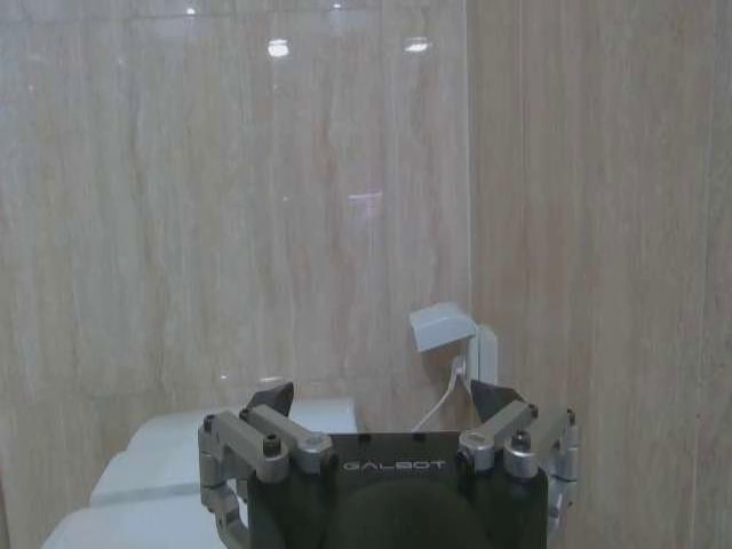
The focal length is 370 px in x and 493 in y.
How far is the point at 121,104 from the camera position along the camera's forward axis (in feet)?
2.473

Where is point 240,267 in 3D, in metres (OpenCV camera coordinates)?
(-0.269, -0.021, 0.787)

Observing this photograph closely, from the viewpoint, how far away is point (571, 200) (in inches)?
17.39

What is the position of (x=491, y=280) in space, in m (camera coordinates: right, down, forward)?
(0.232, 0.001, 0.695)

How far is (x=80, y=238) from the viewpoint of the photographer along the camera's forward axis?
77.0cm

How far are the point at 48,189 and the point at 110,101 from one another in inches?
7.46

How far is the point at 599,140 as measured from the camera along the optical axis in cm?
39.1

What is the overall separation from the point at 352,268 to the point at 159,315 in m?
0.419

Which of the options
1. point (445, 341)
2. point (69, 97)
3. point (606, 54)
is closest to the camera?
point (606, 54)

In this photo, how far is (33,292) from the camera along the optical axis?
2.547 feet

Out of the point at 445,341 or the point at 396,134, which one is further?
the point at 396,134

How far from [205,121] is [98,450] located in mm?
583

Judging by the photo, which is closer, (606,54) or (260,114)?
(606,54)

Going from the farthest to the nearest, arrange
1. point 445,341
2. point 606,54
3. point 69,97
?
point 69,97 → point 445,341 → point 606,54

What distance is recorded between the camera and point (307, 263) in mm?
793

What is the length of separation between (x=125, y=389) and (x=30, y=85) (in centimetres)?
50.5

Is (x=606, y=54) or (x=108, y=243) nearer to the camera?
(x=606, y=54)

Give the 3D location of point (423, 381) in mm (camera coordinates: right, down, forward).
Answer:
(124, 168, 820)

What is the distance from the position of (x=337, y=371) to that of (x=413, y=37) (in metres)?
0.554

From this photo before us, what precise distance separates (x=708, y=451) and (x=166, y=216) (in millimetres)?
861

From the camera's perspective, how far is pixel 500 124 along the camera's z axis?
63.5 centimetres

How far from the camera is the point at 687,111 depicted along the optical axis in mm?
290

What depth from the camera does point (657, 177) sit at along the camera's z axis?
32.0 centimetres
